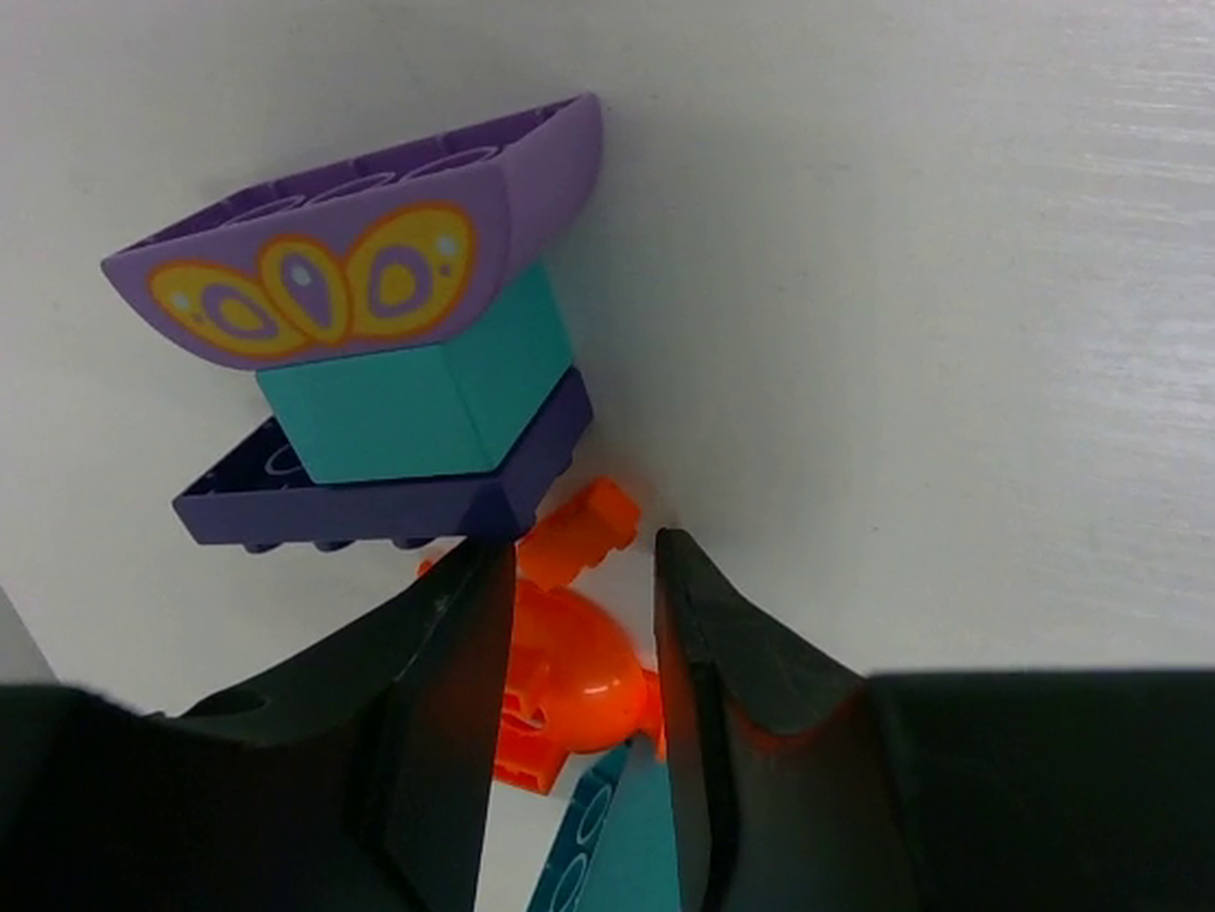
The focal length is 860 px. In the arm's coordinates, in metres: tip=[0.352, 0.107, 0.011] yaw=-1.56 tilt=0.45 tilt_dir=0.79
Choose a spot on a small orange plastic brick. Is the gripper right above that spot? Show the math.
Small orange plastic brick: at (599, 517)
Spot straight below the gripper: (580, 544)
Offset right in the picture ≈ 0.003 m
Offset up in the picture ≈ 0.006 m
Picture right, in the arm's axes = (cos(yaw), sin(yaw)) = (cos(-1.56), sin(-1.56)) = (0.011, -1.000)
Picture up, in the arm's axes = (-sin(yaw), cos(yaw)) = (1.000, 0.011)
Move = offset right × picture right + offset up × picture up = 0.003 × (0.011, -1.000) + 0.006 × (1.000, 0.011) = (0.006, -0.003) m
New position = tip + move = (0.352, 0.107) + (0.006, -0.003) = (0.358, 0.104) m
Distance to move = √(0.006² + (-0.003)²) = 0.007 m
Lined up (within 0.02 m)? 0.007 < 0.02, so yes
